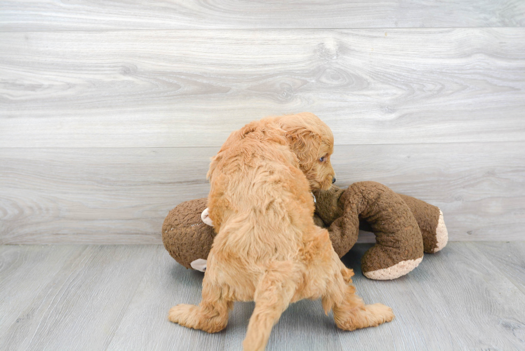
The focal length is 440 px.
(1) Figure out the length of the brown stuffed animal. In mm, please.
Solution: I'd say 430 millimetres.
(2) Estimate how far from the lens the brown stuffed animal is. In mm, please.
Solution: Somewhere near 667 millimetres.
